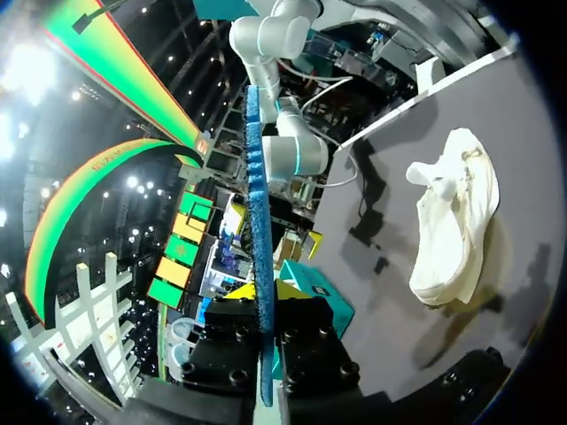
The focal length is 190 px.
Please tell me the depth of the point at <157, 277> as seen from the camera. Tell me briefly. Around 579 cm.
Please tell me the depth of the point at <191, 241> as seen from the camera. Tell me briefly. Around 614 cm.
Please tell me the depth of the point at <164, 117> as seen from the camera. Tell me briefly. Around 370 cm.
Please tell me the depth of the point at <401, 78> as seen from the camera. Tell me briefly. Around 129 cm.
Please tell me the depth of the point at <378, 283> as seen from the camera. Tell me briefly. Around 37 cm.
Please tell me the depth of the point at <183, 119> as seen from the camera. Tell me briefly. Around 437 cm.
